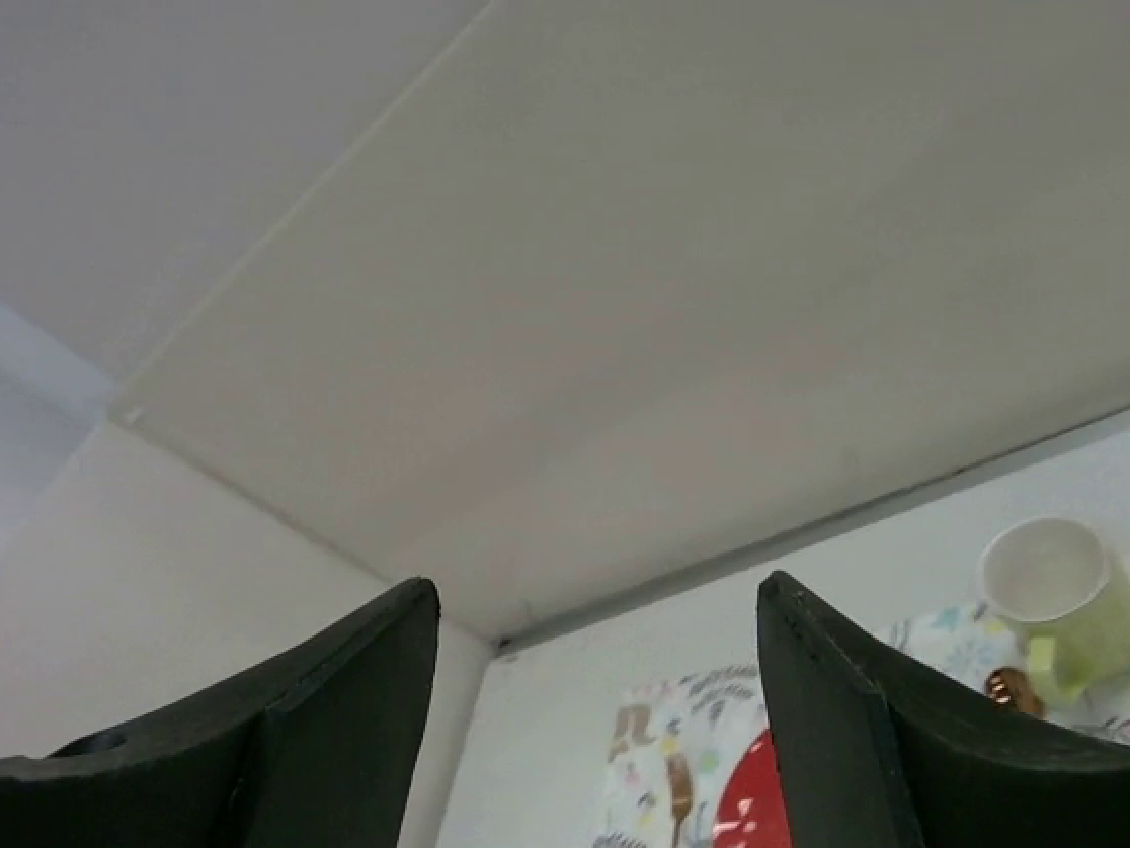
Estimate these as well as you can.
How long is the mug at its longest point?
0.11 metres
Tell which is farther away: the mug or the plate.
the plate
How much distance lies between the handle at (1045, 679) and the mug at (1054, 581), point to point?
0.08 metres
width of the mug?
0.07 metres
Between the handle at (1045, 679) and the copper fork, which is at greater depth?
the copper fork
